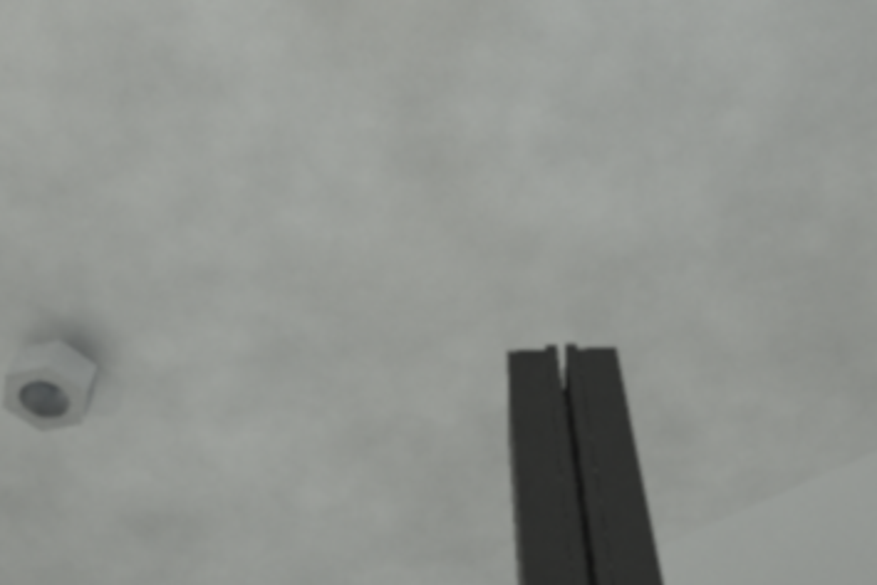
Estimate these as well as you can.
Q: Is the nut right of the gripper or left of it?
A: Left.
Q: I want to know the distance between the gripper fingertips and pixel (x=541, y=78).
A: Looks like 26.8 centimeters.
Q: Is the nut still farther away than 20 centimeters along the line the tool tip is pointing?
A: Yes
